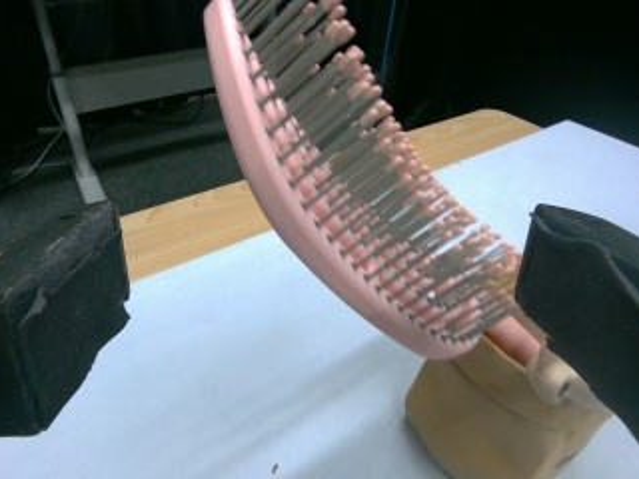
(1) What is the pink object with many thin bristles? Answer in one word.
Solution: Hairbrush
(2) In this picture, how far from the camera is the hairbrush at x=338, y=170, in mm?
Solution: 95
(3) Quick sanity check: the spot at x=118, y=164 more than 1000 mm out from the camera? Write 1 for yes and 0 for no.
Solution: 1
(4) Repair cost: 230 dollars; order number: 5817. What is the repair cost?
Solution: 230 dollars
(5) is the spot at x=32, y=154 nearer to camera compared to the spot at x=532, y=86
Write 1 for yes and 0 for no.
Solution: 0
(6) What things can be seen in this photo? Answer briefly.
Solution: Hairbrush, tan container, table, white surface, gripper fingers
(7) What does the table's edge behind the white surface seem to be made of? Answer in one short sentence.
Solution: It seems to be made of light wood.
